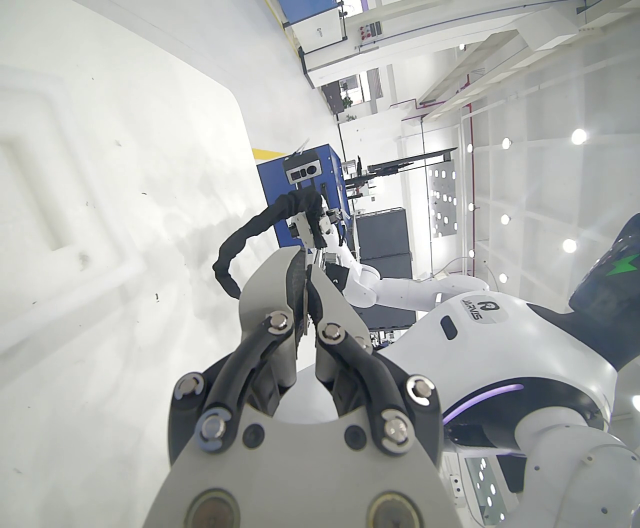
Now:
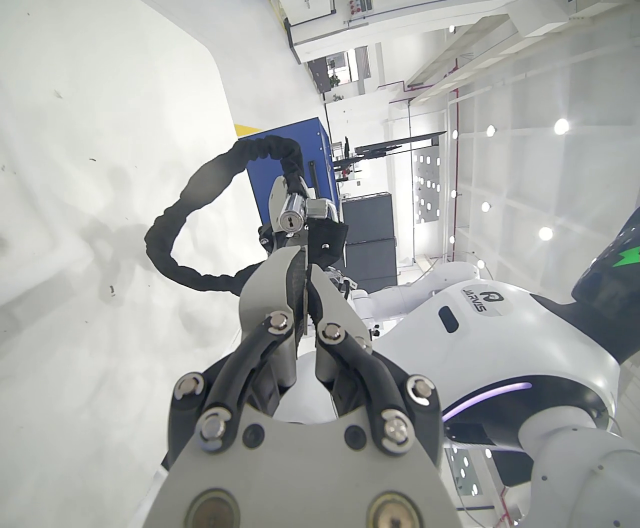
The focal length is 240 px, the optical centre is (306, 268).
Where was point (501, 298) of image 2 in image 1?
[497, 307]
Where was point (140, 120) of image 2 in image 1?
[179, 159]
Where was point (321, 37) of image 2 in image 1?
[334, 63]
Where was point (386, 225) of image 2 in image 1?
[401, 240]
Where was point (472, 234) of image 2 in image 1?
[493, 248]
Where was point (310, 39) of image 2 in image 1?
[323, 65]
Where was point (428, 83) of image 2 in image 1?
[441, 100]
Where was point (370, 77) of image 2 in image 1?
[382, 97]
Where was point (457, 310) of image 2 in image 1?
[456, 318]
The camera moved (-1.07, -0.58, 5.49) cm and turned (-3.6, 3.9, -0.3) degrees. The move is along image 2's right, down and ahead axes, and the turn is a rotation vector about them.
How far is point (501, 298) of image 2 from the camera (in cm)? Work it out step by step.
Match in image 1: (497, 307)
Lens distortion: too large to triangulate
Depth ≈ 38.4 cm
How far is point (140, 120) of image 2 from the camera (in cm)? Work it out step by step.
Match in image 1: (179, 159)
Lens distortion: too large to triangulate
Depth ≈ 32.6 cm
